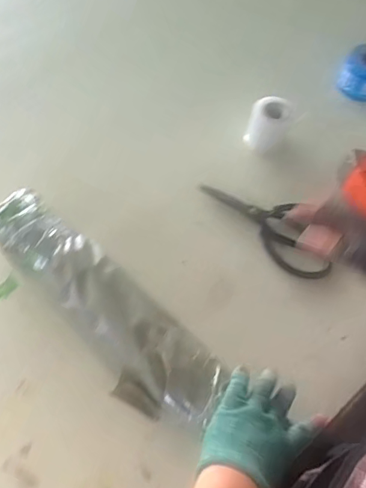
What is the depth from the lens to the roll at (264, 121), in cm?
70.1
